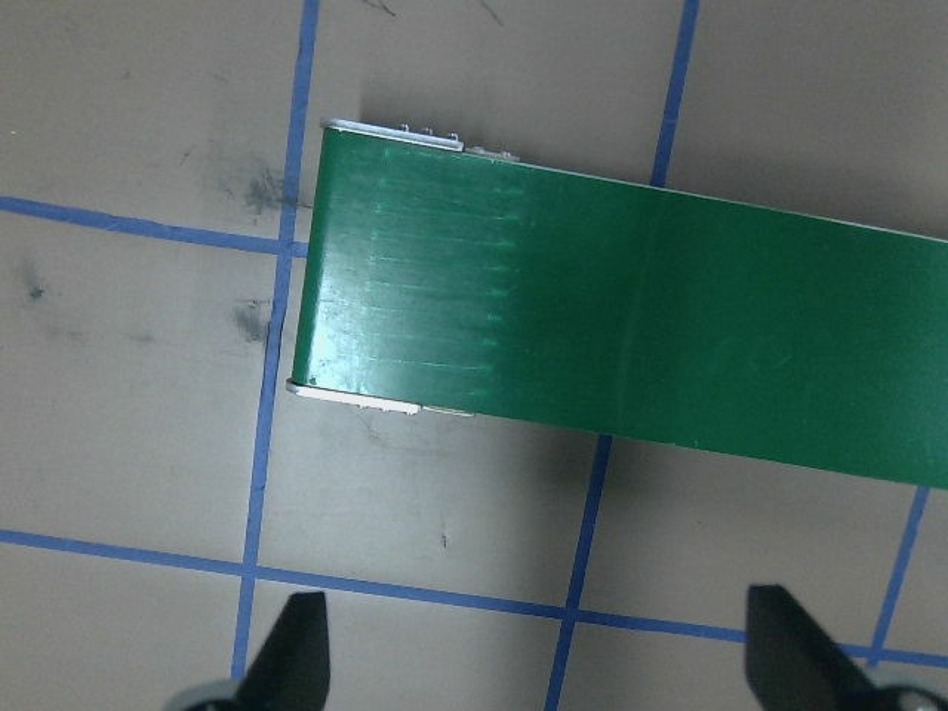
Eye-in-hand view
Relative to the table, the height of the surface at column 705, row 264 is 6.6 centimeters.
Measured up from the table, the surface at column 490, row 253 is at 6.5 centimeters.
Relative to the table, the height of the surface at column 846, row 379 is 6.7 centimeters.
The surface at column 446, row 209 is 6.5 centimeters above the table.
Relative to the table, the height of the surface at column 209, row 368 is 0.0 centimeters.
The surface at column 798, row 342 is 6.7 centimeters above the table.
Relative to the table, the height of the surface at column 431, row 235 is 6.5 centimeters.
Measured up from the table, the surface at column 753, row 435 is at 6.9 centimeters.
